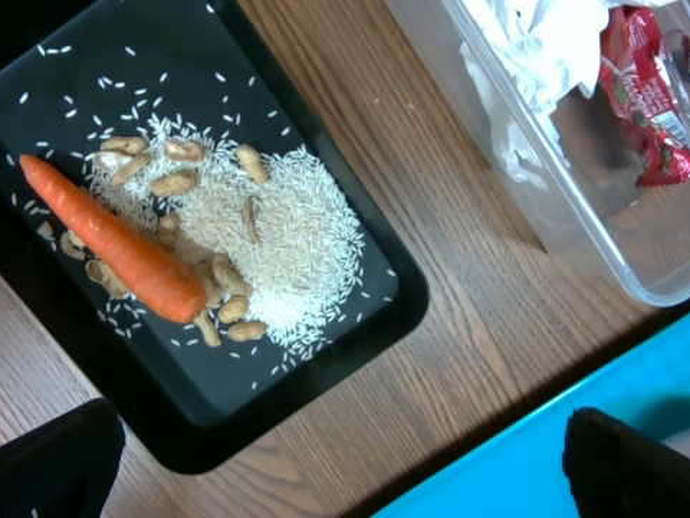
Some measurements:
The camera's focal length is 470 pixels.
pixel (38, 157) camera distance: 0.28 m
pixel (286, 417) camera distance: 0.28 m
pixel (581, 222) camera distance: 0.21 m
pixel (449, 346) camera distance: 0.31 m
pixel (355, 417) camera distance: 0.32 m
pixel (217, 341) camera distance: 0.30 m
